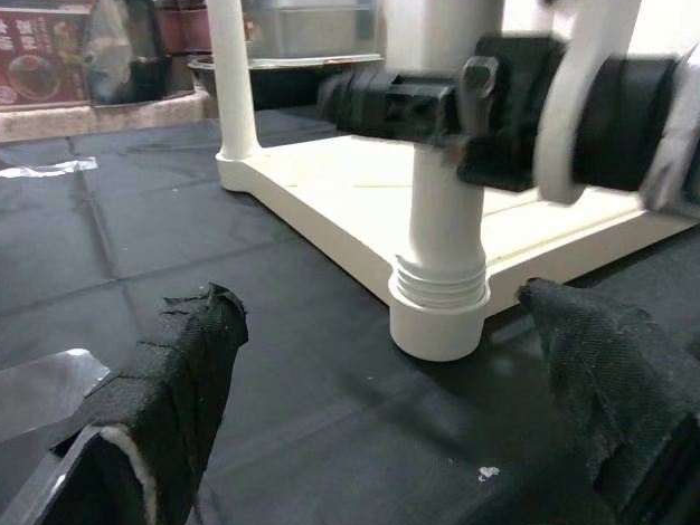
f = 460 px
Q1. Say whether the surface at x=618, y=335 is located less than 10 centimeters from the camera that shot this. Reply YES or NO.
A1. YES

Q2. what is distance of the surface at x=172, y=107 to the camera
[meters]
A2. Close to 1.126 meters.

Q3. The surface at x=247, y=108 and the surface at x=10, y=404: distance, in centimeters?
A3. 35.4 centimeters or so.

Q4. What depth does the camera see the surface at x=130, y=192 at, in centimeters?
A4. Roughly 49.9 centimeters.

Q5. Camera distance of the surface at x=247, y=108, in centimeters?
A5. Close to 48.3 centimeters.

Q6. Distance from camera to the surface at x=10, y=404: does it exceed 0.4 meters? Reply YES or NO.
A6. NO

